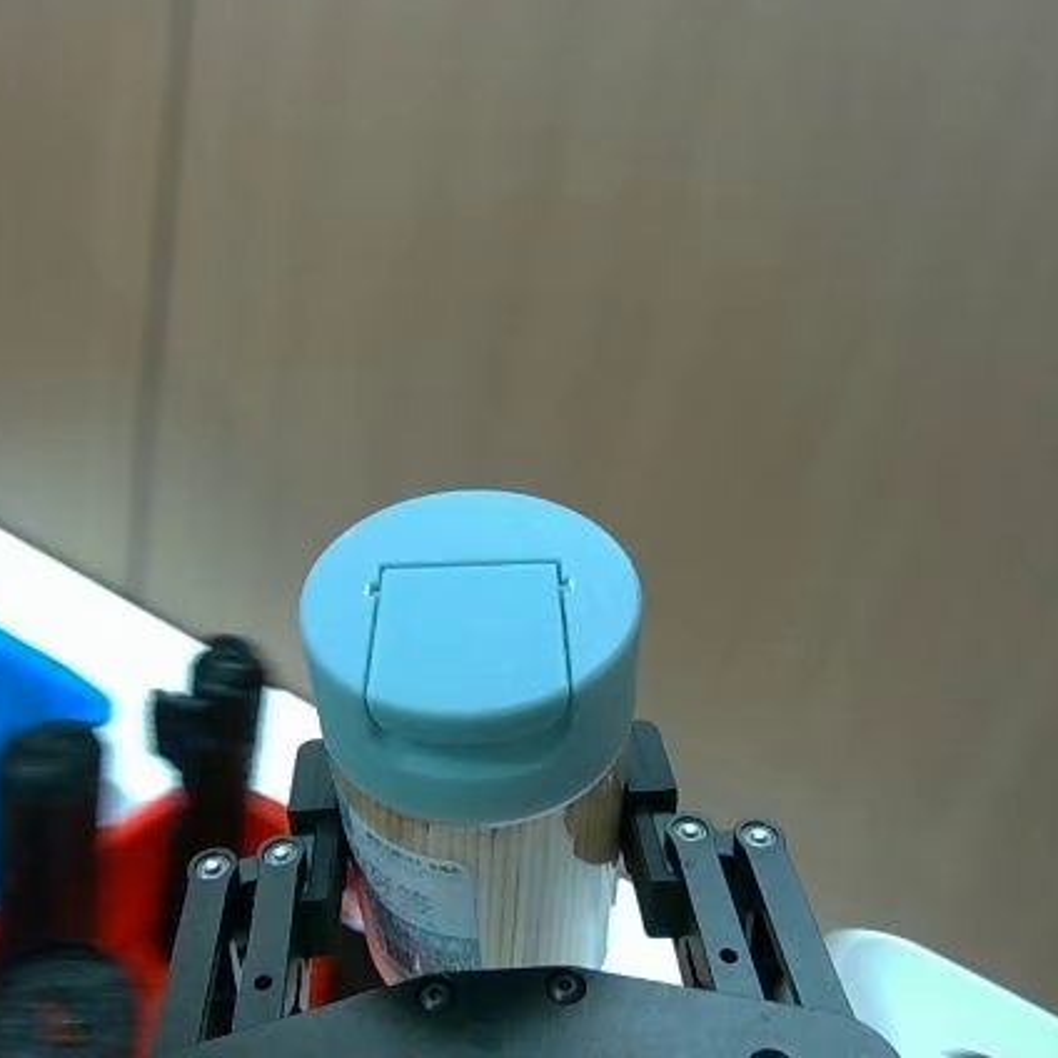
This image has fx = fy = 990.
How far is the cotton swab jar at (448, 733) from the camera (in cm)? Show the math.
Actual size ≈ 3.8 cm
Edge pixels: (326, 742), (630, 722)
Size in pixels = √((630 - 326)² + (742 - 722)²) = 305 px
Depth = focal length × actual size / size in pixels = 990 × 3.8 / 305 = 12.3 cm
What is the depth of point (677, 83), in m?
0.464
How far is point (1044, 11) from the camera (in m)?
0.386
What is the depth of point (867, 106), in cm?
42.5
